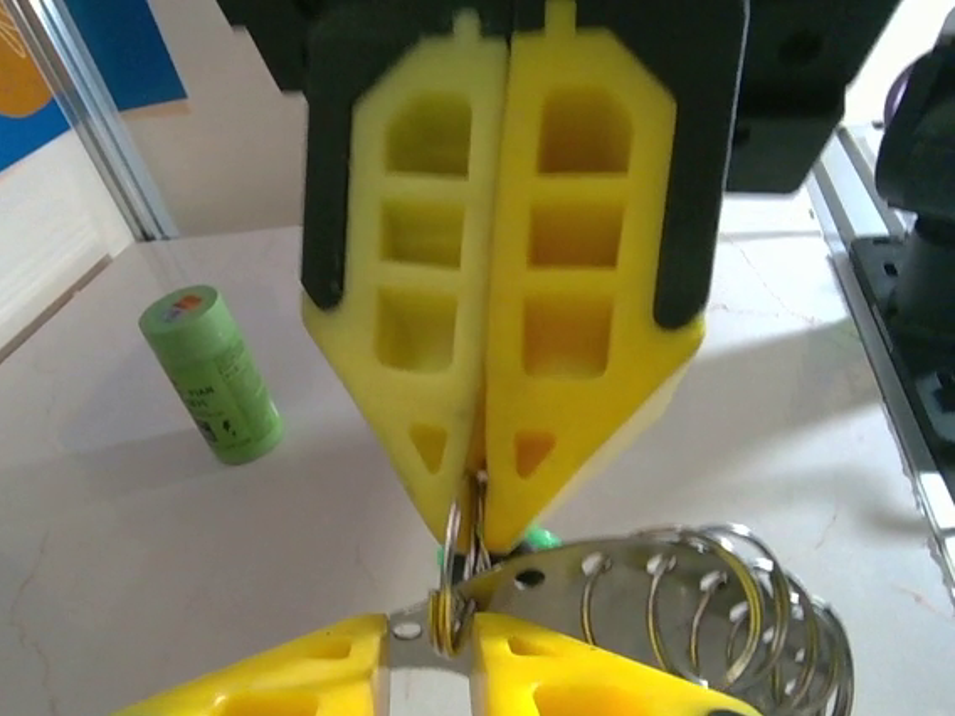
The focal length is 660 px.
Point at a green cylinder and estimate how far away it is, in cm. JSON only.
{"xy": [190, 331], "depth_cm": 36.7}
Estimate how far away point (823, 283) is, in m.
0.431
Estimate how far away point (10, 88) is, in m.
0.682
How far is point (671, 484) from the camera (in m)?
0.338
